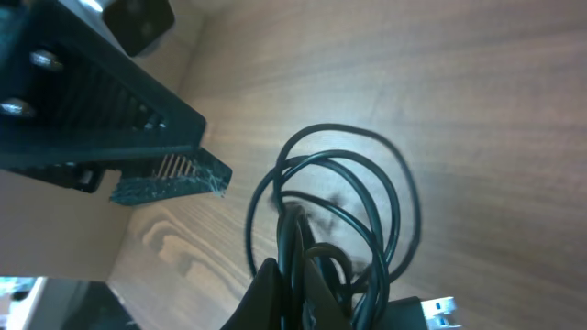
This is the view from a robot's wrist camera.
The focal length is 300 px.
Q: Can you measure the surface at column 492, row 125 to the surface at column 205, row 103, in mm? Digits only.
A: 582
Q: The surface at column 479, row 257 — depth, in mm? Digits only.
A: 276
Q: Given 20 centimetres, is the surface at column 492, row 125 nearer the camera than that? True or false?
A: false
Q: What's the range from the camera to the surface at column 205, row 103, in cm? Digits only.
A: 70.3
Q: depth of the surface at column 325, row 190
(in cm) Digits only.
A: 41.0
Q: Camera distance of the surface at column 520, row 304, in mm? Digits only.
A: 248
